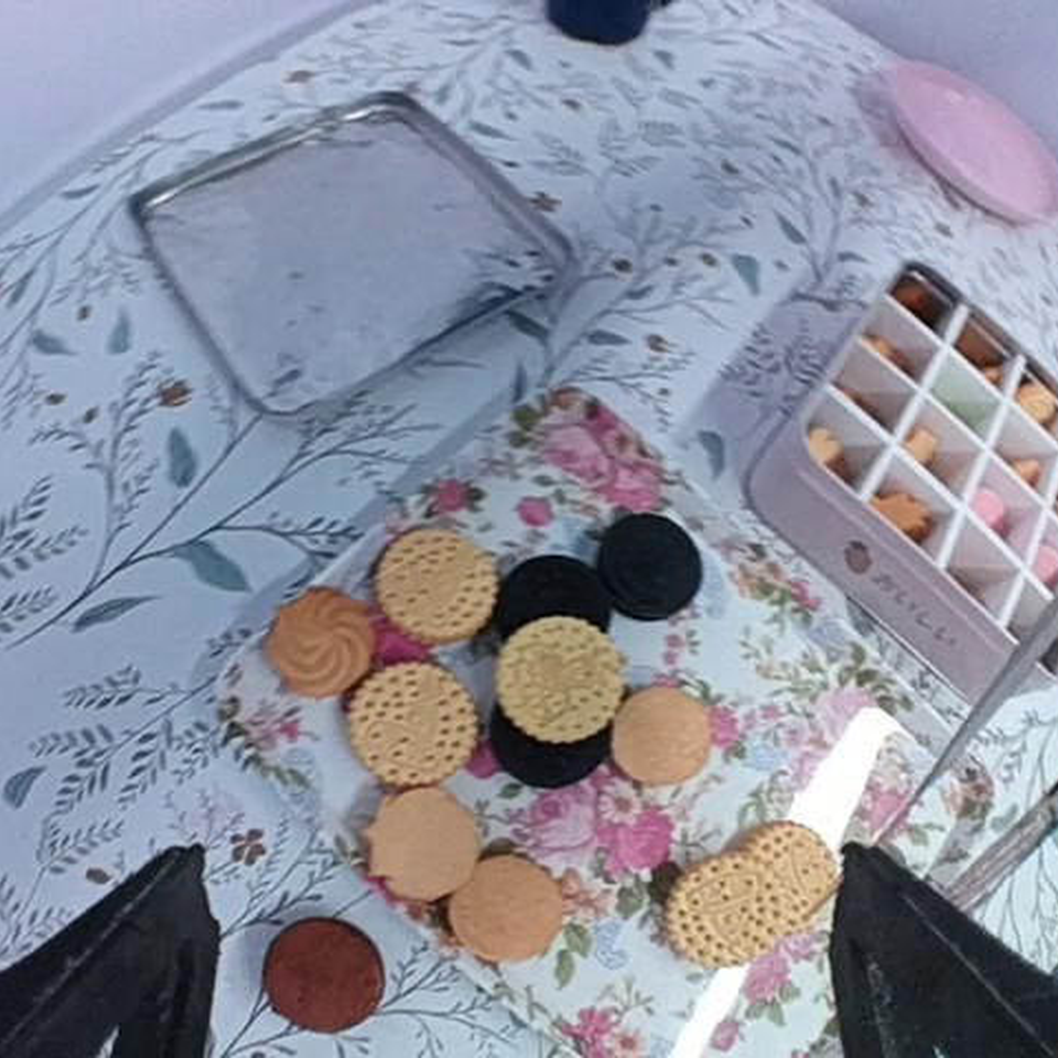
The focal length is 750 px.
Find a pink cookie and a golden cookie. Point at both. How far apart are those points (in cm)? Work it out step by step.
Pink cookie: pixel (990, 508), depth ≈ 32.9 cm
Golden cookie: pixel (558, 666), depth ≈ 27.5 cm
Difference across the image ≈ 23.1 cm
Depth difference = 32.9 - 27.5 = 5.4 cm
Total distance = sqrt(difference across the image^2 + depth difference^2) = sqrt(23.1^2 + 5.4^2) = 23.7 cm
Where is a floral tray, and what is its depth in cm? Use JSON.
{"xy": [554, 474], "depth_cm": 33.2}
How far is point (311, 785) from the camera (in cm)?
26.2
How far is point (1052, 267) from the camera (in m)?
0.49
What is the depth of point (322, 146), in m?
0.40
